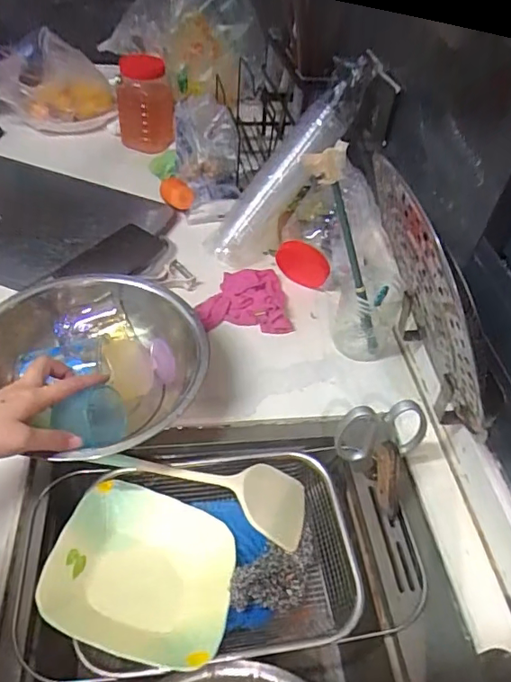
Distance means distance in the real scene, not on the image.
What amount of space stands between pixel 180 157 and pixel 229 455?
639 mm

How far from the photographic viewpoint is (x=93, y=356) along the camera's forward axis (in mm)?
596

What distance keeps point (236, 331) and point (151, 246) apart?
0.792 feet

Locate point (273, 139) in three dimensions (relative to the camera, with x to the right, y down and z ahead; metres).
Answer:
(0.043, -0.493, 1.234)

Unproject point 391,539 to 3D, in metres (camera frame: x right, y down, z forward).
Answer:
(0.154, 0.225, 0.573)

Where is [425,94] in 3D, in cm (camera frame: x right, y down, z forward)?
(27.4, -39.9, 81.8)

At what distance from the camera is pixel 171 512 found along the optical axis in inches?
23.81

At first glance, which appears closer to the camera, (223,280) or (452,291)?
(452,291)

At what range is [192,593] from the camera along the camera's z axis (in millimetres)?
542

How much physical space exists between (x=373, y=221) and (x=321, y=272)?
0.553 feet

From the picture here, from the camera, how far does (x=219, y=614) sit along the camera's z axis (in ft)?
1.711

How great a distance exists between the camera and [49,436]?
493 millimetres

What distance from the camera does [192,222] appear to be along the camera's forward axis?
95.3cm

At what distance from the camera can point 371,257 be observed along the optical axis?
2.956 feet

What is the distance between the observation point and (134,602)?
1.679 feet

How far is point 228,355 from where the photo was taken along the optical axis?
2.320 feet

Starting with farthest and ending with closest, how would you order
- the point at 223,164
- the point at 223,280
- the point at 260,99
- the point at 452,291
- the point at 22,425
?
the point at 260,99, the point at 223,164, the point at 223,280, the point at 22,425, the point at 452,291

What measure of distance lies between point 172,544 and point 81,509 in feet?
0.362

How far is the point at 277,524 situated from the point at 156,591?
0.151 metres

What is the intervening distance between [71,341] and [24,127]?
77.3cm

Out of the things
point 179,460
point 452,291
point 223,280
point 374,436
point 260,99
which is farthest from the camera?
point 260,99

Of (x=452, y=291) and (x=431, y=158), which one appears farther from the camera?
(x=431, y=158)

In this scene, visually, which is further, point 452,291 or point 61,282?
point 61,282
